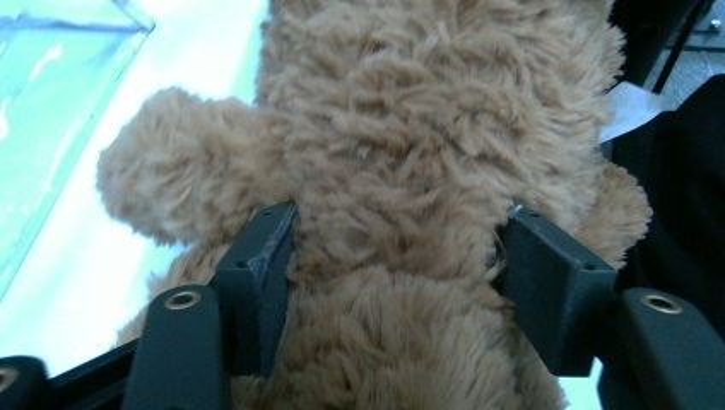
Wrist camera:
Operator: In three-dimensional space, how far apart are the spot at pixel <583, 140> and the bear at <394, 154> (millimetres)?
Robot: Looks like 65 mm.
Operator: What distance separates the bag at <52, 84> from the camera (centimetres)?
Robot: Maybe 25.9 cm.
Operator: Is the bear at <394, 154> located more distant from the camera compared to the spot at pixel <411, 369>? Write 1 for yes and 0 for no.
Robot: 1
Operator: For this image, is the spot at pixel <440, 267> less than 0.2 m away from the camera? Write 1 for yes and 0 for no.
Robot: 1
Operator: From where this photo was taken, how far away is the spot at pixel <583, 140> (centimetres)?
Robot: Depth: 11.8 cm.
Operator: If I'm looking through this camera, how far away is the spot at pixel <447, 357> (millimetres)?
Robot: Depth: 81 mm.
